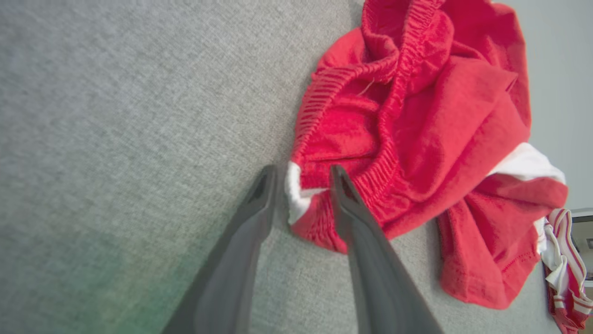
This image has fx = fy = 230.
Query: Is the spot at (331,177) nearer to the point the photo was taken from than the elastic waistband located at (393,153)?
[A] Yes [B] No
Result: [A] Yes
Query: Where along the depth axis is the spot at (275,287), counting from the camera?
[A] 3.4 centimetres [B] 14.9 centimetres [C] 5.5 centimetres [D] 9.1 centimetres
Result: [D] 9.1 centimetres
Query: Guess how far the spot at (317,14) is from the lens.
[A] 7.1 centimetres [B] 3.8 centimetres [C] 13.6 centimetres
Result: [C] 13.6 centimetres
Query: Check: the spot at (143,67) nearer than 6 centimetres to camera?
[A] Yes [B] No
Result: [B] No
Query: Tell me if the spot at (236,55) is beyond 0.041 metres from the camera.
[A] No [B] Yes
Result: [B] Yes
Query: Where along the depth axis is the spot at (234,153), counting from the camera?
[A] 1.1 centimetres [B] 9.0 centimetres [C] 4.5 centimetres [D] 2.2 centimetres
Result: [B] 9.0 centimetres
